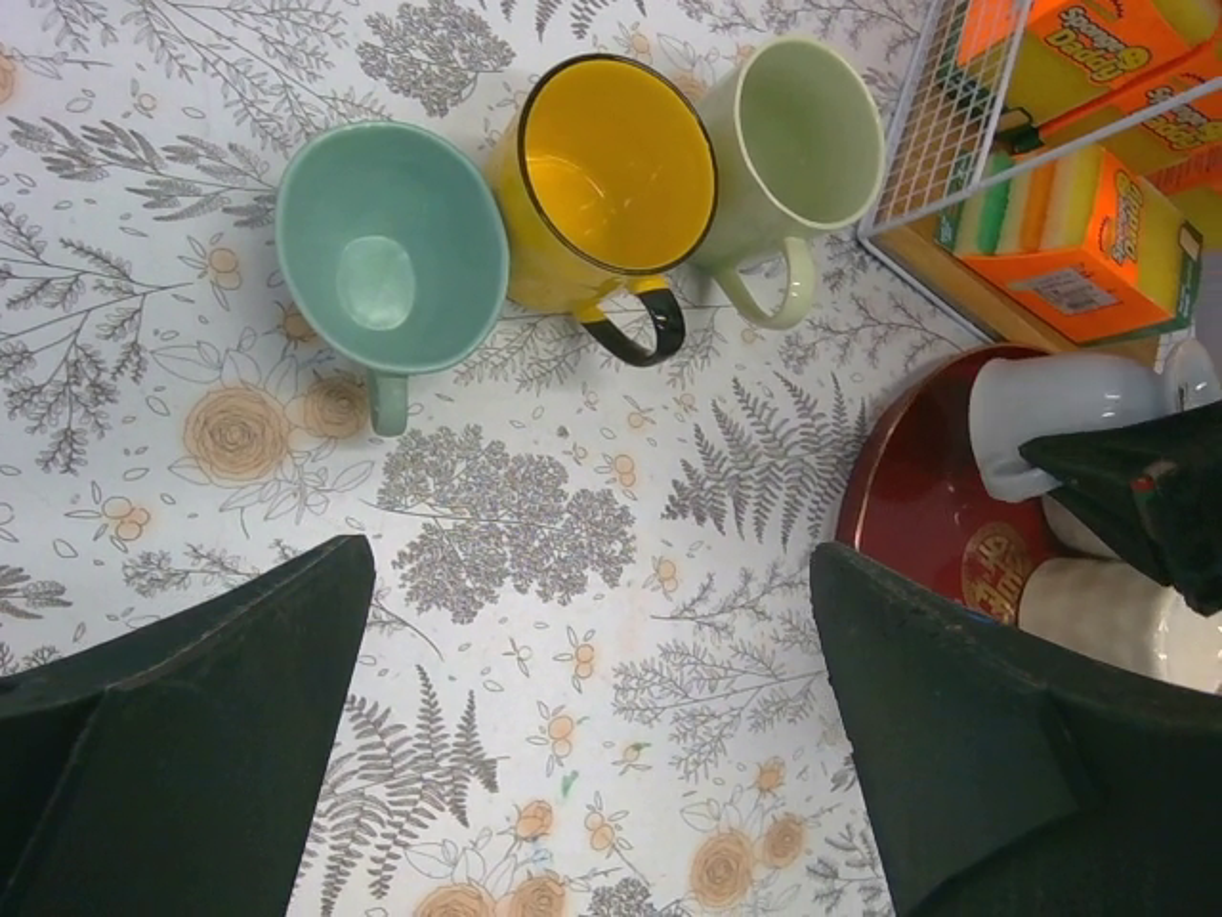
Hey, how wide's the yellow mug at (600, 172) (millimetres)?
91 mm

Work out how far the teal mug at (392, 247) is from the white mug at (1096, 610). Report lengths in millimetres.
461 mm

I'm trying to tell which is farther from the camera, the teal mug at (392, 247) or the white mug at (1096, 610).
the white mug

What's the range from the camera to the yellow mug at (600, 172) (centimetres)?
35.5 cm

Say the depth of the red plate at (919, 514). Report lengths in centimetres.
46.8 cm

